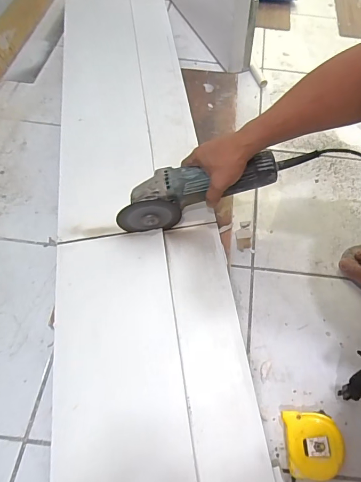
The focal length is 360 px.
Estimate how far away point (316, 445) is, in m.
0.462
